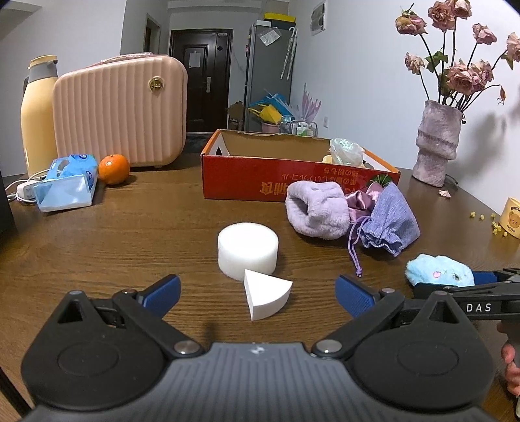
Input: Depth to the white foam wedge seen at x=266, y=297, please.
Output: Maybe 18.4cm.
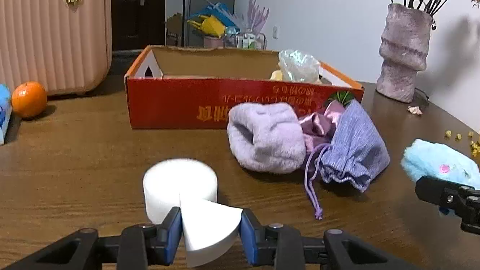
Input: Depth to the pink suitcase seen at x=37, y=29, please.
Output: Maybe 34.9cm.
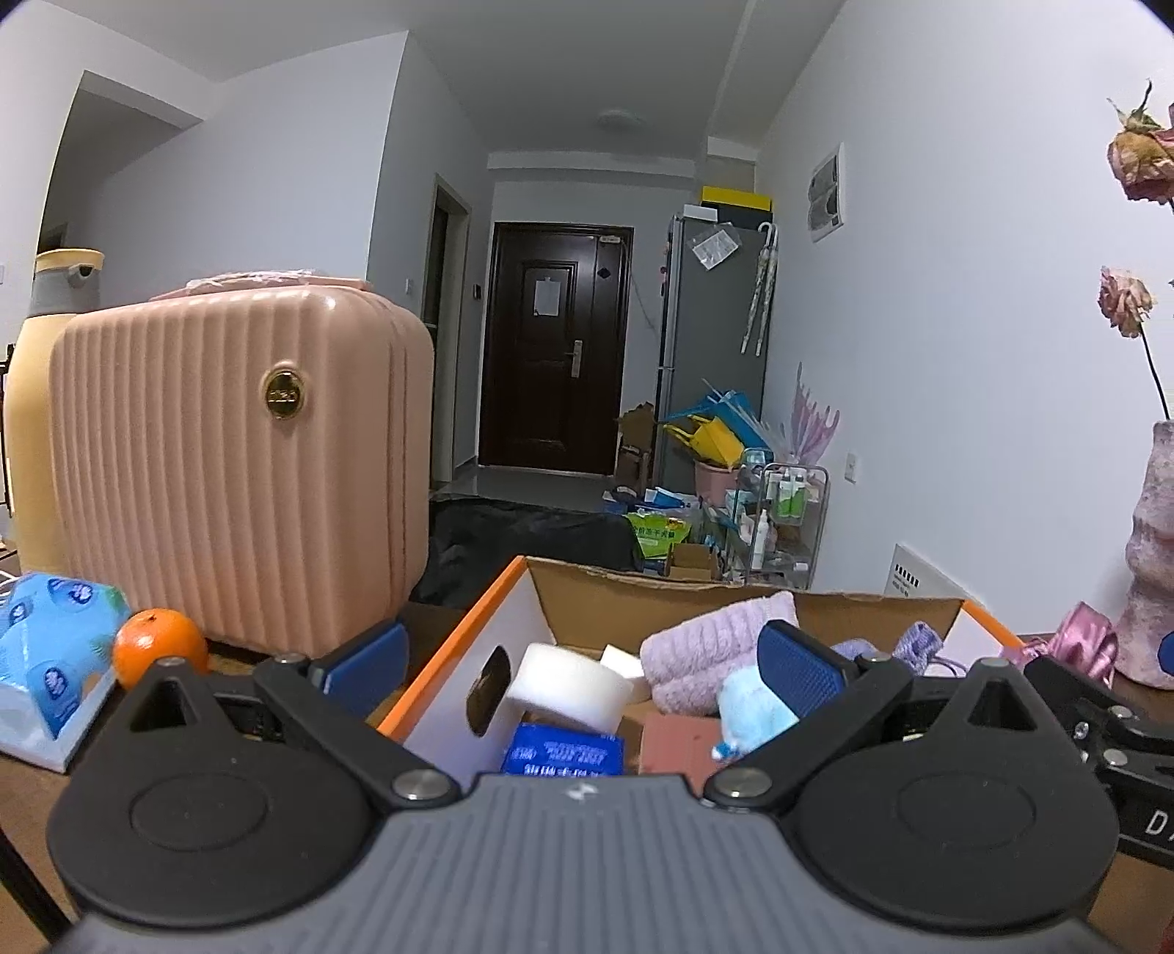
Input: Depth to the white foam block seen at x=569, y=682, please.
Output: Maybe 24.7cm.
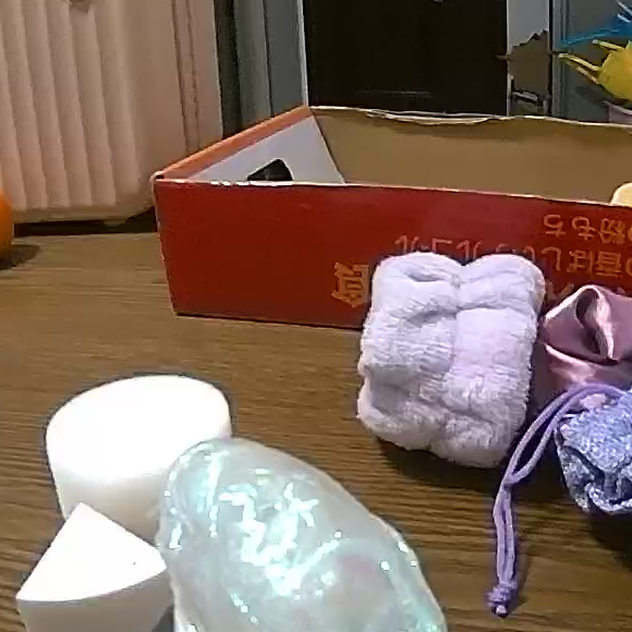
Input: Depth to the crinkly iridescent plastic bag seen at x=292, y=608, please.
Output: Maybe 10.8cm.
